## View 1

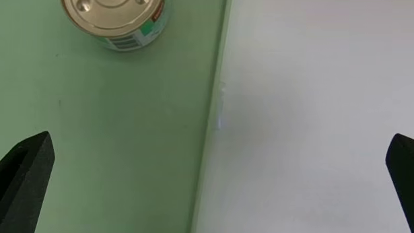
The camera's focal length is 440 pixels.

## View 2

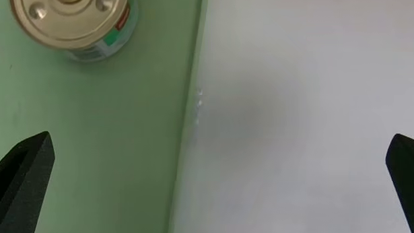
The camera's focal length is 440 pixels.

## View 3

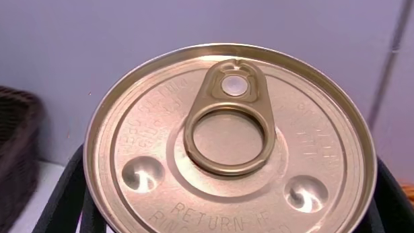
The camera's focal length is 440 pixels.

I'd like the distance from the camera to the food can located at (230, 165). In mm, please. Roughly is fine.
97 mm.

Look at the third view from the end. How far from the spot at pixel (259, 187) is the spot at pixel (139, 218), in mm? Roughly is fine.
81 mm.

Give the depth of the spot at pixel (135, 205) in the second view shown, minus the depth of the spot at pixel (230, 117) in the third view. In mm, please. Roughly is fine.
148 mm.

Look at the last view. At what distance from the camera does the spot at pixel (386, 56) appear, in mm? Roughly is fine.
323 mm.

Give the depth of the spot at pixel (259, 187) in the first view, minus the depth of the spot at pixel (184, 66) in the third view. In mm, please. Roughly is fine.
158 mm.

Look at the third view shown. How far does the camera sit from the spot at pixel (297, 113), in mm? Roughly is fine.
111 mm.

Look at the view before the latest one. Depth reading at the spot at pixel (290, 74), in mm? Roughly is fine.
261 mm.

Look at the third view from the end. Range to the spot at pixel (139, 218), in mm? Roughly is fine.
281 mm.

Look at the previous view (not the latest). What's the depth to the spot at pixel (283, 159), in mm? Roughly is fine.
254 mm.

